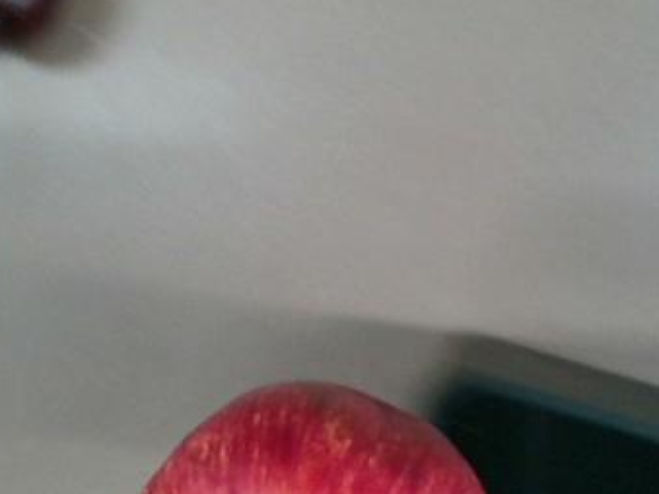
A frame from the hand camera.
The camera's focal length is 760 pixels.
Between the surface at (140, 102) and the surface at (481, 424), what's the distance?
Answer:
19.7 cm
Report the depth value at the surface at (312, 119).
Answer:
31.2 cm
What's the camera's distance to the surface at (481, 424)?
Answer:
31.1 cm
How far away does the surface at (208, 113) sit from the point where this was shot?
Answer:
31.9 cm
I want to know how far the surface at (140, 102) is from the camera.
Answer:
32.4 cm
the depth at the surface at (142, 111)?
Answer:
32.4 cm
